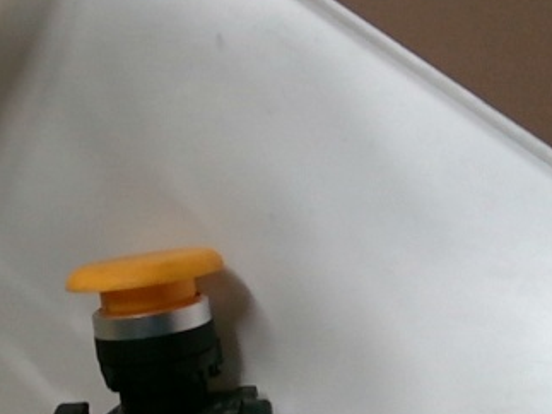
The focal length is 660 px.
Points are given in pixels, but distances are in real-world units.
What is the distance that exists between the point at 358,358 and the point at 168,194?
0.217 feet

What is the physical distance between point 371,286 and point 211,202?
47 mm

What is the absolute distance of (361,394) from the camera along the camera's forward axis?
0.17m

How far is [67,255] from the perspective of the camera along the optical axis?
0.18 metres

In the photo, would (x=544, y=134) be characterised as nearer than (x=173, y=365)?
No

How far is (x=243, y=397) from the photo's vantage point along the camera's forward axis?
0.16 m

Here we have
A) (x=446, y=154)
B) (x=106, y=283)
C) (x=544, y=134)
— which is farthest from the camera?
(x=544, y=134)

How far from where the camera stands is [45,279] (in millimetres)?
185

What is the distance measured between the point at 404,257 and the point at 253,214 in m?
0.04

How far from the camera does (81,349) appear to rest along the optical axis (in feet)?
0.60

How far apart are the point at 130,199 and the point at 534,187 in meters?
0.10

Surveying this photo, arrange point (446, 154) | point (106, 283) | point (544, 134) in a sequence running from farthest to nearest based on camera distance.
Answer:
point (544, 134), point (446, 154), point (106, 283)

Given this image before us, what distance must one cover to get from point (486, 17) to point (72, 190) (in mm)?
275

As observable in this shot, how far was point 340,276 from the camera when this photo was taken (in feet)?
0.57

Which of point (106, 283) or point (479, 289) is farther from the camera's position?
point (479, 289)

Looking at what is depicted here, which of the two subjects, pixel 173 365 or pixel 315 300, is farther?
pixel 315 300

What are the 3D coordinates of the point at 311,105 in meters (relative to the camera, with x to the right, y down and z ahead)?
(0.009, -0.026, 0.173)

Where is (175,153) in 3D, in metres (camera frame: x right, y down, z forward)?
(-0.028, -0.015, 0.180)

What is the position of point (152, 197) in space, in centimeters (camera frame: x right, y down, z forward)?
(-3.4, -0.3, 18.1)

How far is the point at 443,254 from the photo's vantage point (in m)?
0.17

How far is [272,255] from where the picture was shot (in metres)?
0.18

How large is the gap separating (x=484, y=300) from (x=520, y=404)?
0.086ft

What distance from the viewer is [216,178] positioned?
17.8 cm
